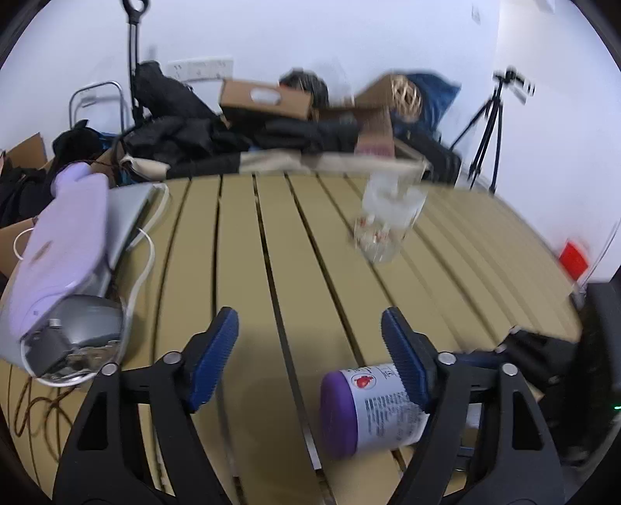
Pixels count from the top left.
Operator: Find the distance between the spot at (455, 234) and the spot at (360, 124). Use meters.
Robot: Around 0.391 meters, point to point.
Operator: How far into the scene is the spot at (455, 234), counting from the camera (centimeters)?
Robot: About 36.4 centimeters from the camera.
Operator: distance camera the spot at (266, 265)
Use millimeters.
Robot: I'd estimate 264 millimeters.
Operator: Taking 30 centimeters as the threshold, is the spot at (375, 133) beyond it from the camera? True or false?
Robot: True.
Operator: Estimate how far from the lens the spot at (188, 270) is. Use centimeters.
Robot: The camera is 23.4 centimeters from the spot at (188, 270).
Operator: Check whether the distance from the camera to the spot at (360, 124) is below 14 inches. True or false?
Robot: False.
